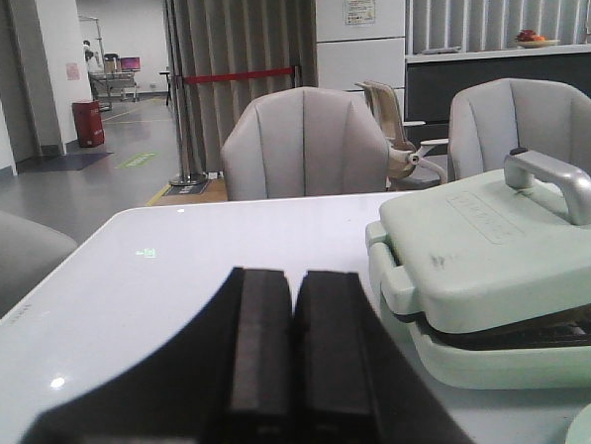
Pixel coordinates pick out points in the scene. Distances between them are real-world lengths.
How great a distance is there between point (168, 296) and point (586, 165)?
3.903 ft

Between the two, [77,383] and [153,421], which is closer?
[153,421]

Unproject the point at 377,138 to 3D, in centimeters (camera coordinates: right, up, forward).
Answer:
(23.2, 23.6, 135.9)

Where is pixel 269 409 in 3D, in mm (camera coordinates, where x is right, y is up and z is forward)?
(-4, -28, 74)

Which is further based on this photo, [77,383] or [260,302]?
[77,383]

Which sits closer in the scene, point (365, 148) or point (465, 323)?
point (465, 323)

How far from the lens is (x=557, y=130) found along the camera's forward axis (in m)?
1.327

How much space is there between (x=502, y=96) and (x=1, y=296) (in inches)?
50.41

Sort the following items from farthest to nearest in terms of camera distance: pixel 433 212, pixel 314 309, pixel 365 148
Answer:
pixel 365 148
pixel 433 212
pixel 314 309

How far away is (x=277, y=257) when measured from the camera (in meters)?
0.686

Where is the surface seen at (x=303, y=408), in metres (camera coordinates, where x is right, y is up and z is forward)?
(0.001, -0.028, 0.074)

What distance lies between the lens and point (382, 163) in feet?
4.443

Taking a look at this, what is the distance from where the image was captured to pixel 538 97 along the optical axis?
52.98 inches

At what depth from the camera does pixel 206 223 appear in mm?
832

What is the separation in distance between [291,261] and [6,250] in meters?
0.405

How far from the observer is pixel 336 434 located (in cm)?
7.2

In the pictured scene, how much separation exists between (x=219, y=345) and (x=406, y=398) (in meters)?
0.032

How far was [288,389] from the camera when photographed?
78 mm

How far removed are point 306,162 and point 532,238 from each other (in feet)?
3.716

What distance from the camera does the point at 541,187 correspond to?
18.06 inches

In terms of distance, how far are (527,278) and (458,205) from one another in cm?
15.1

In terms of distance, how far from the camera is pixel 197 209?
91.2 cm

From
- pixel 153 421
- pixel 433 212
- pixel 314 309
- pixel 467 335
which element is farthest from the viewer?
pixel 433 212
